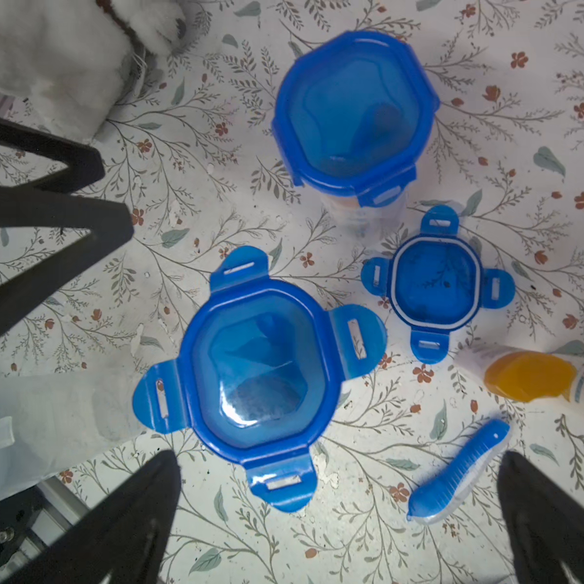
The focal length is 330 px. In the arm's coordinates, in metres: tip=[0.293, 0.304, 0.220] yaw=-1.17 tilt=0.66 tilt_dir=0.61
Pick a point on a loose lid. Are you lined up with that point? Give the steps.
Loose lid: at (437, 289)
Spot straight below the gripper: (378, 390)
Gap right in the picture ≈ 0.055 m
Gap up in the picture ≈ 0.084 m
Picture right, in the arm's axes = (cos(yaw), sin(yaw)) = (cos(-1.17), sin(-1.17)) = (0.390, -0.921)
Picture up, in the arm's axes = (-sin(yaw), cos(yaw)) = (0.921, 0.390)
Move = gap right × picture right + gap up × picture up = 0.055 × (0.390, -0.921) + 0.084 × (0.921, 0.390) = (0.099, -0.018) m
Goal = tip + move = (0.293, 0.304) + (0.099, -0.018) = (0.392, 0.286) m
Length of the move = √(0.099² + (-0.018)²) = 0.101 m
Lined up (within 0.02 m)? 0.101 ≥ 0.02, so no
